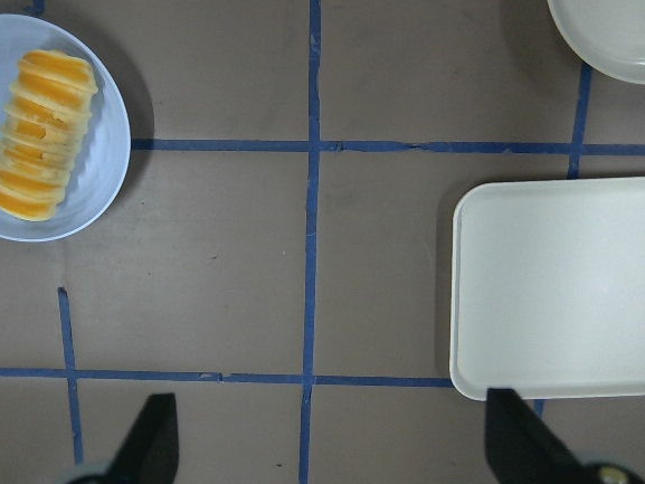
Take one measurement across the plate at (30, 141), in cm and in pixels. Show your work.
Actual span ≈ 20.1 cm
Edge pixels: (30, 17), (30, 240)
Span in the image = 240 - 17 = 223 px
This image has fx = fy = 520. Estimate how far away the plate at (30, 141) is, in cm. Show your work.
Distance from the camera = focal length × actual span / span in the image = 520 × 20.1 / 223 = 46.9 cm
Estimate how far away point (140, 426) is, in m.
0.126
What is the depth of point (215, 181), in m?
0.489
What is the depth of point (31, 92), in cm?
42.9
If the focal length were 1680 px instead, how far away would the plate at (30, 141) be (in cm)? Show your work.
Distance from the camera = focal length × actual span / span in the image = 1680 × 20.1 / 223 = 151.4 cm
